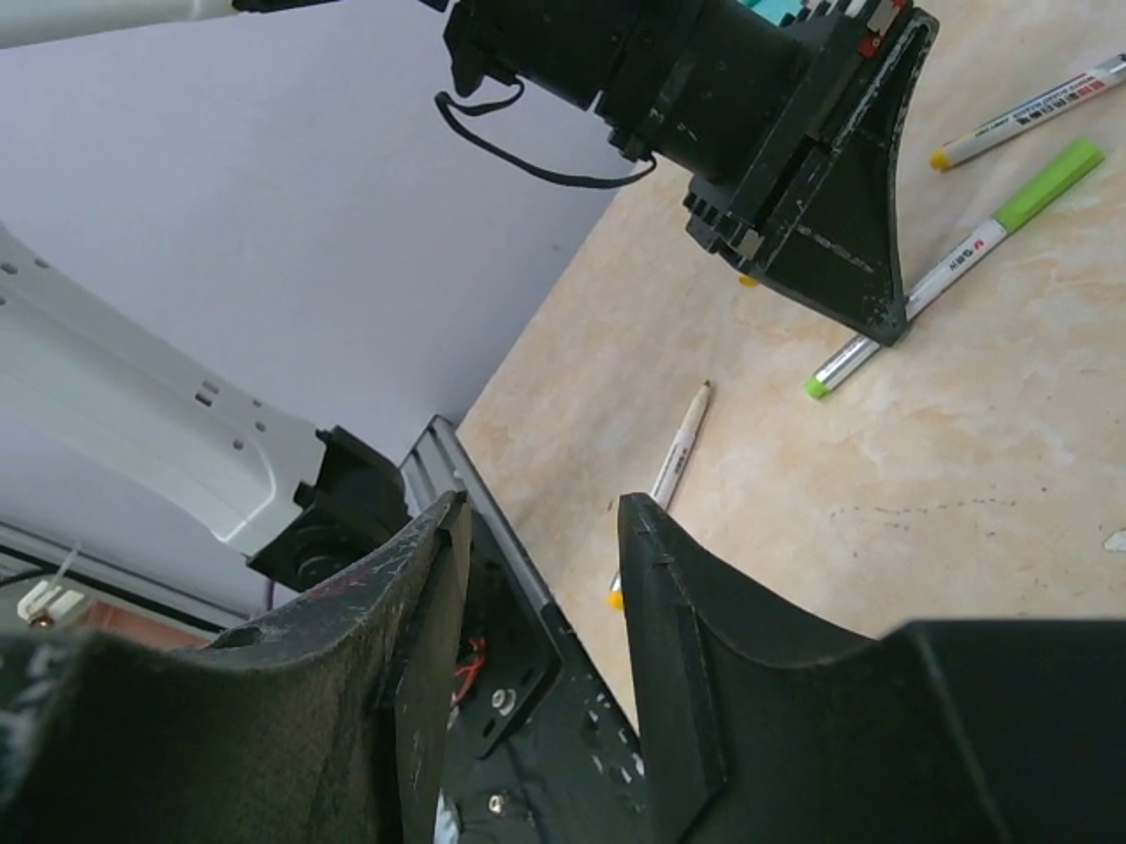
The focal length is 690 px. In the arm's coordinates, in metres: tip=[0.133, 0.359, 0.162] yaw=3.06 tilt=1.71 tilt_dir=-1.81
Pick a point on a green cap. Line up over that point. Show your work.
Green cap: pixel (1081, 157)
Where the gripper would land: (910, 749)
Gap right in the picture ≈ 0.156 m
Gap up in the picture ≈ 0.160 m
Picture right, in the arm's axes = (cos(yaw), sin(yaw)) = (cos(3.06), sin(3.06)) = (-0.997, 0.082)
Picture up, in the arm's axes = (-sin(yaw), cos(yaw)) = (-0.082, -0.997)
Move = gap right × picture right + gap up × picture up = 0.156 × (-0.997, 0.082) + 0.160 × (-0.082, -0.997) = (-0.169, -0.147) m
Goal = tip + move = (0.133, 0.359) + (-0.169, -0.147) = (-0.036, 0.212) m
Distance to move = √((-0.169)² + (-0.147)²) = 0.224 m
Lined up to begin with (within 0.02 m)? 0.224 ≥ 0.02, so no
